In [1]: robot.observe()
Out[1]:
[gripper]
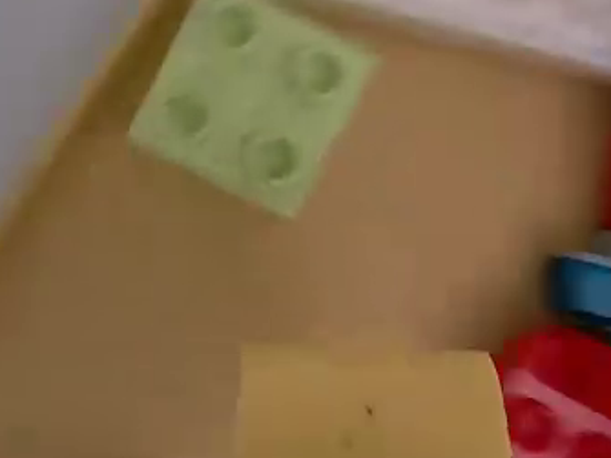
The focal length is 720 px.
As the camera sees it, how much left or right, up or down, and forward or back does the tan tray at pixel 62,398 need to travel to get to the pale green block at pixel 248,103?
Right by 3.9 cm, up by 5.2 cm, back by 1.9 cm
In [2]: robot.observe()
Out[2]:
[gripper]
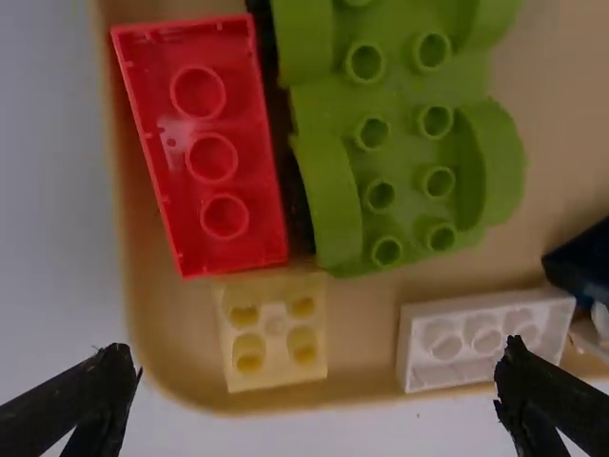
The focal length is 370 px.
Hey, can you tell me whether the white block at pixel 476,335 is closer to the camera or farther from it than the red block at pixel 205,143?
Farther
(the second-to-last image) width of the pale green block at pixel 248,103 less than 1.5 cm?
No
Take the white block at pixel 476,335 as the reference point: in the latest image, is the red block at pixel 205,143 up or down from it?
Up
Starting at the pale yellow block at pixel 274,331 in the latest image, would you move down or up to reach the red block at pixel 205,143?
Up
